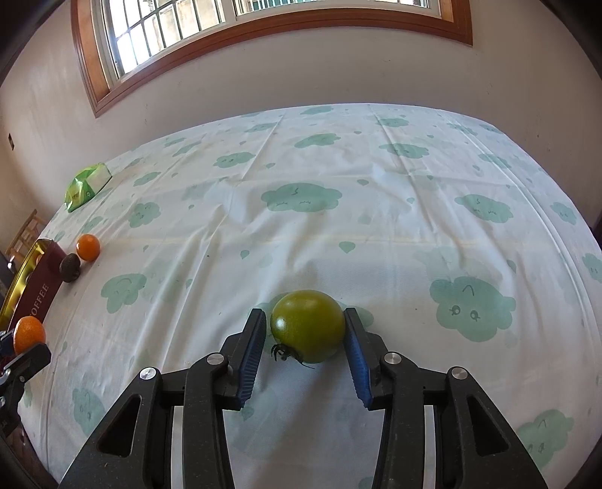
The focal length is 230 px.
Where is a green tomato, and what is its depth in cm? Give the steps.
Location: (307, 324)
Edge pixels: (270, 328), (345, 325)
Apparent size = √((345 - 270)² + (328 - 325)²) = 75 px
Physical size ≈ 3.5 cm
Depth = focal length · physical size / apparent size = 230 · 3.5 / 75 = 10.7 cm
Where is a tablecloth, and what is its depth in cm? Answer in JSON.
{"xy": [339, 169], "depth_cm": 23.5}
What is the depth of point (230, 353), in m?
0.082
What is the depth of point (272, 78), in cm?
56.0
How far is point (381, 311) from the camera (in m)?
0.128
